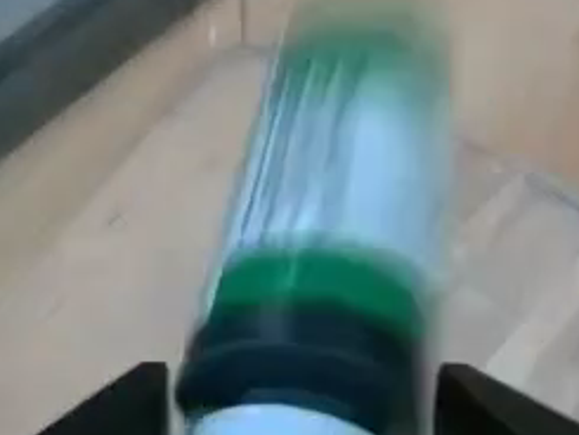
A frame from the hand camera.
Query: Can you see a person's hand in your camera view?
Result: No, there is no hand in view.
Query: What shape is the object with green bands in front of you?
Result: Roughly cylindrical
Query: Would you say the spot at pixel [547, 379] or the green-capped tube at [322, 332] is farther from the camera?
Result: The spot at pixel [547, 379].
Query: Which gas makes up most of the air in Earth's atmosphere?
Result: Nitrogen
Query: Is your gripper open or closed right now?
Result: My gripper is open, with a wide gap between its two dark fingertips.
